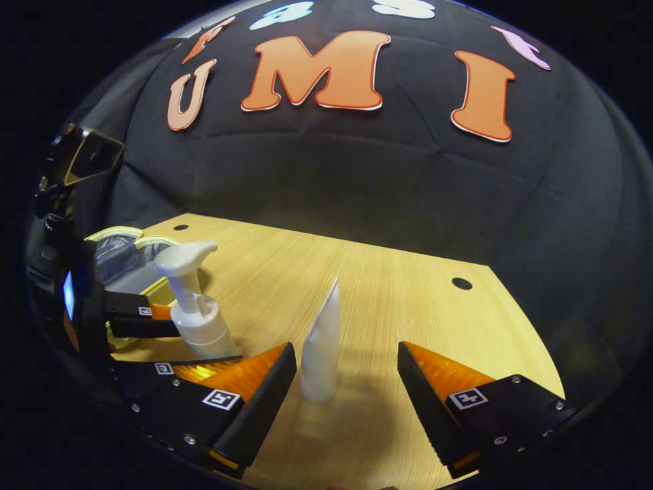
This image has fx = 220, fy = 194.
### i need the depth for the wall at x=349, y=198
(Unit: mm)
511 millimetres.

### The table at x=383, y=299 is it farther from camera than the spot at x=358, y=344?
yes

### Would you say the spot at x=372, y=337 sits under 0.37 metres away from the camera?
yes

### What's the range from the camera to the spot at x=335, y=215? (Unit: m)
Roughly 0.551 metres.

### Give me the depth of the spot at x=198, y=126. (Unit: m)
It's 0.486 metres away.

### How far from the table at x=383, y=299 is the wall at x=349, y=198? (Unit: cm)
About 28.1 centimetres.

